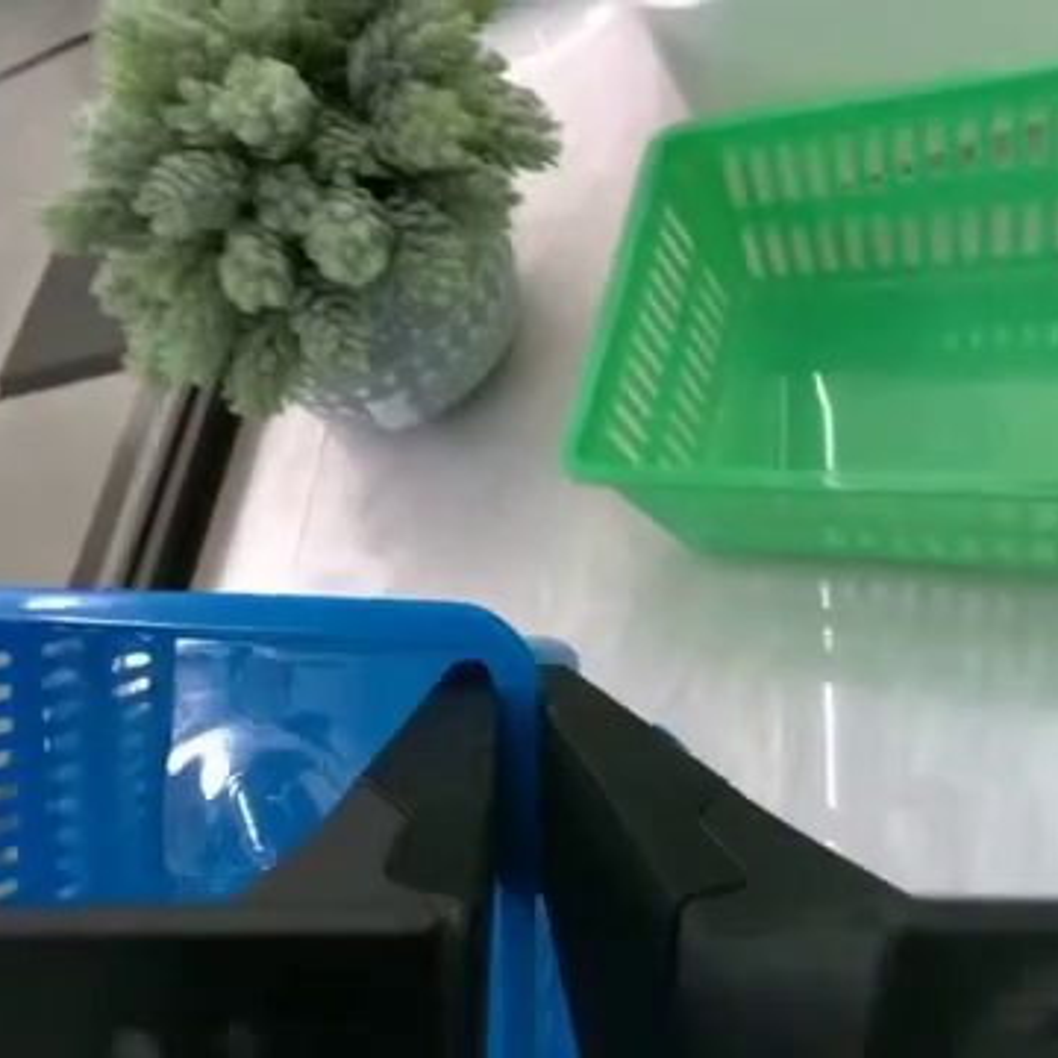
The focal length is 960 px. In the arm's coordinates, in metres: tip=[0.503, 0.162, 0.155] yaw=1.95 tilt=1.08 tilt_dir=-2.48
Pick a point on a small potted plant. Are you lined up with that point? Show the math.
Small potted plant: pixel (310, 133)
Spot straight below the gripper: (514, 703)
Offset right in the picture ≈ -0.050 m
Offset up in the picture ≈ 0.178 m
Picture right, in the arm's axes = (cos(yaw), sin(yaw)) = (cos(1.95), sin(1.95)) = (-0.370, 0.929)
Picture up, in the arm's axes = (-sin(yaw), cos(yaw)) = (-0.929, -0.370)
Move = offset right × picture right + offset up × picture up = -0.050 × (-0.370, 0.929) + 0.178 × (-0.929, -0.370) = (-0.147, -0.112) m
New position = tip + move = (0.503, 0.162) + (-0.147, -0.112) = (0.356, 0.050) m
Distance to move = √((-0.147)² + (-0.112)²) = 0.185 m
Lined up (within 0.02 m)? 0.185 ≥ 0.02, so no
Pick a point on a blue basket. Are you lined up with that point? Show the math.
Blue basket: pixel (1, 747)
Spot straight below the gripper: (514, 703)
Offset right in the picture ≈ -0.104 m
Offset up in the picture ≈ 0.022 m (as if seen from straight overhead; perspective puts the point's pixel below the landing spot)
Picture right, in the arm's axes = (cos(yaw), sin(yaw)) = (cos(1.95), sin(1.95)) = (-0.370, 0.929)
Picture up, in the arm's axes = (-sin(yaw), cos(yaw)) = (-0.929, -0.370)
Move = offset right × picture right + offset up × picture up = -0.104 × (-0.370, 0.929) + 0.022 × (-0.929, -0.370) = (0.018, -0.105) m
New position = tip + move = (0.503, 0.162) + (0.018, -0.105) = (0.521, 0.057) m
Distance to move = √(0.018² + (-0.105)²) = 0.107 m
Lined up (within 0.02 m)? 0.107 ≥ 0.02, so no
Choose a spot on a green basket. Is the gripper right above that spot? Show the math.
Green basket: pixel (977, 339)
Spot straight below the gripper: (514, 703)
Offset right in the picture ≈ 0.087 m
Offset up in the picture ≈ 0.141 m
Picture right, in the arm's axes = (cos(yaw), sin(yaw)) = (cos(1.95), sin(1.95)) = (-0.370, 0.929)
Picture up, in the arm's axes = (-sin(yaw), cos(yaw)) = (-0.929, -0.370)
Move = offset right × picture right + offset up × picture up = 0.087 × (-0.370, 0.929) + 0.141 × (-0.929, -0.370) = (-0.163, 0.029) m
New position = tip + move = (0.503, 0.162) + (-0.163, 0.029) = (0.340, 0.191) m
Distance to move = √((-0.163)² + 0.029²) = 0.166 m
Lined up (within 0.02 m)? 0.166 ≥ 0.02, so no
